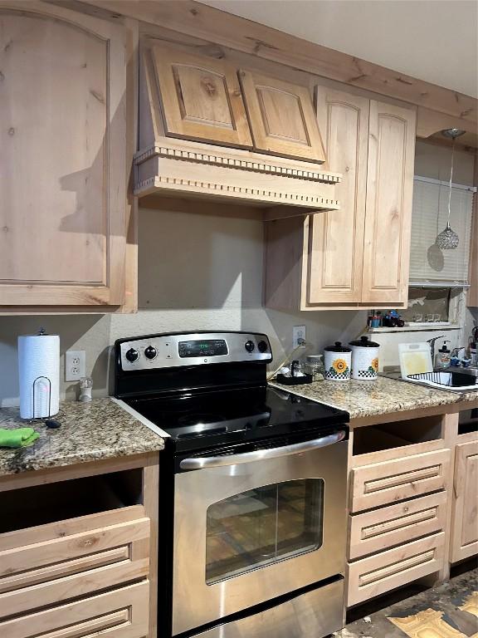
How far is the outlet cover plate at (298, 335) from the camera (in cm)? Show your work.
Endpoints: (295, 325), (295, 347)
Physical size ~ 11.4 cm
Apparent size = 347 - 325 = 22 px
Focal length ~ 500 px
Distance from the camera = focal length * physical size / apparent size = 500 * 11.4 / 22 = 259.1 cm
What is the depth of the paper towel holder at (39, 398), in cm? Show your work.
Endpoints: (42, 376), (40, 420)
Physical size ~ 14.9 cm
Apparent size = sqrt((42 - 40)**2 + (420 - 376)**2) = 44 px
Distance from the camera = focal length * physical size / apparent size = 500 * 14.9 / 44 = 169.3 cm
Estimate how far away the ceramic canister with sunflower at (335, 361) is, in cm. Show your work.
Endpoints: (337, 341), (337, 380)
Physical size ~ 19.7 cm
Apparent size = 380 - 341 = 39 px
Distance from the camera = focal length * physical size / apparent size = 500 * 19.7 / 39 = 252.6 cm
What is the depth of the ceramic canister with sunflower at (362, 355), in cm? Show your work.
Endpoints: (364, 335), (364, 380)
Physical size ~ 22.9 cm
Apparent size = 380 - 335 = 45 px
Distance from the camera = focal length * physical size / apparent size = 500 * 22.9 / 45 = 254.4 cm
